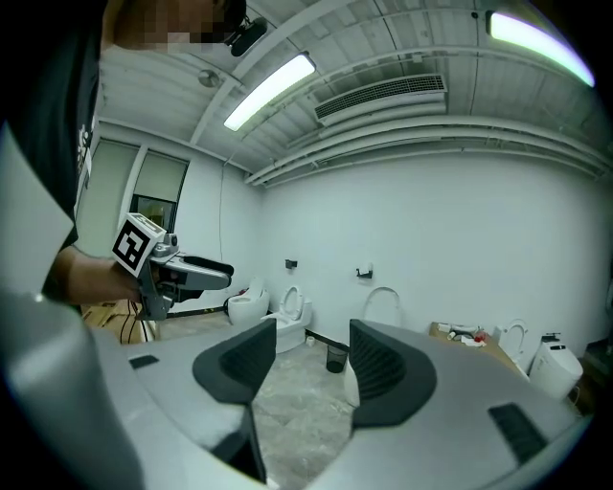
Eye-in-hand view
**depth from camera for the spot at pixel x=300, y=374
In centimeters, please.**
123.4 centimeters or so.

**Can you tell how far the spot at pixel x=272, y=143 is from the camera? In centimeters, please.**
200.9 centimeters, roughly.

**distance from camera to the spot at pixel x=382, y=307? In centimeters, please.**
It's roughly 130.2 centimeters from the lens.

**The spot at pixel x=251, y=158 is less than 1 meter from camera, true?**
Nope.

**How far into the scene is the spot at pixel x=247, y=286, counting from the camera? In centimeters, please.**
The depth is 283.5 centimeters.

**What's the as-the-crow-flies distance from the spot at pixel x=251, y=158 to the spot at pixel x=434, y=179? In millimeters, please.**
Estimated: 2879 millimeters.

